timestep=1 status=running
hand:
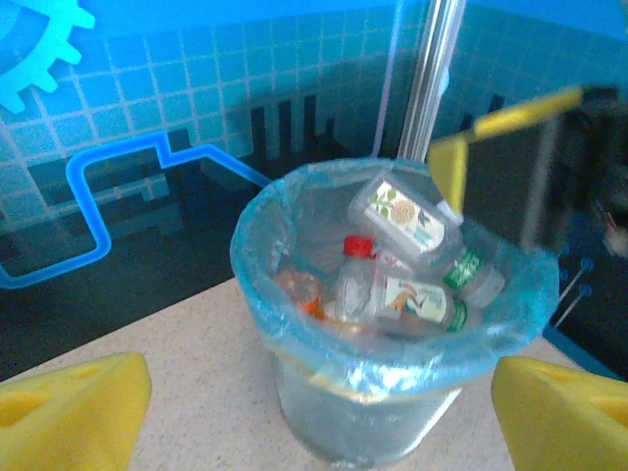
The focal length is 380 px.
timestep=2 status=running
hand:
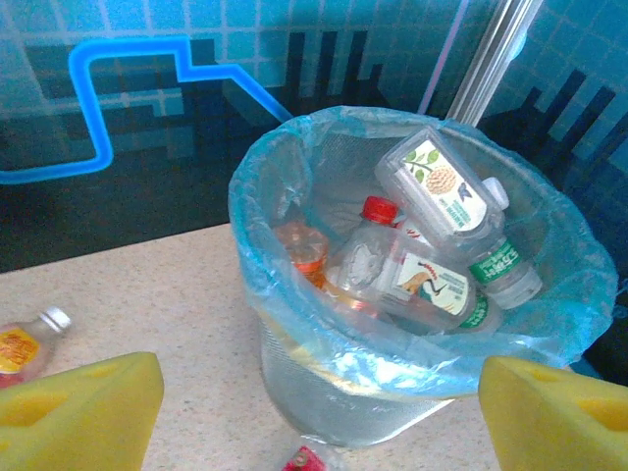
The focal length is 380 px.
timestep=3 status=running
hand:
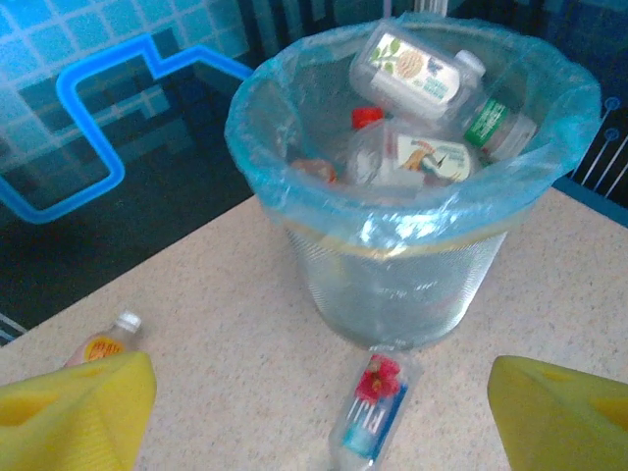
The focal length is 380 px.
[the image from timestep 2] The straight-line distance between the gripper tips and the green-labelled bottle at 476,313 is 27.4 cm.
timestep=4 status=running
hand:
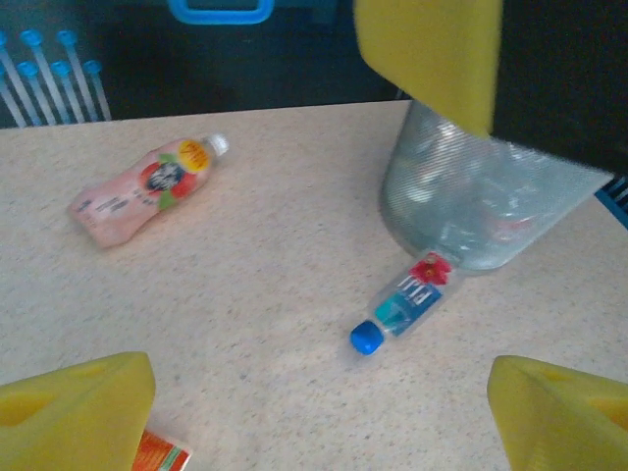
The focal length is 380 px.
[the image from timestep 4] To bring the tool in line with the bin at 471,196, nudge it right.
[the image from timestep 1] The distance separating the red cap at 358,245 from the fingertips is 30.0 cm.
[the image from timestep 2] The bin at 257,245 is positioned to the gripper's left.
